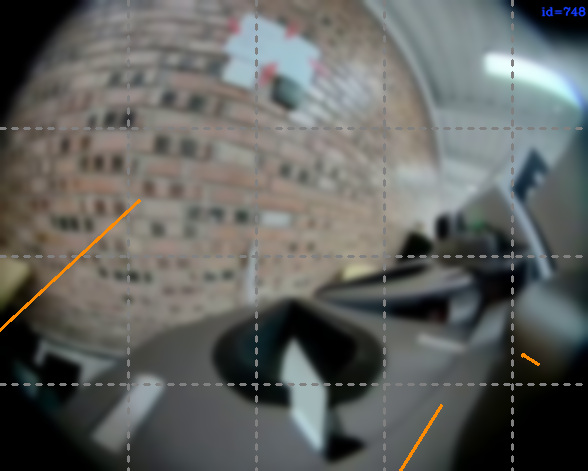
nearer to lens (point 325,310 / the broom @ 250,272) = Point 325,310
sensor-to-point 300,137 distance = 42.1 cm
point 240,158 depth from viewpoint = 36.1 cm
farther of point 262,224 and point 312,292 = Point 312,292
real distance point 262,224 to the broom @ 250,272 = 18.8 cm
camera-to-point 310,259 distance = 71.1 cm
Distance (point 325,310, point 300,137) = 51.2 cm
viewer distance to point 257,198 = 44.1 cm
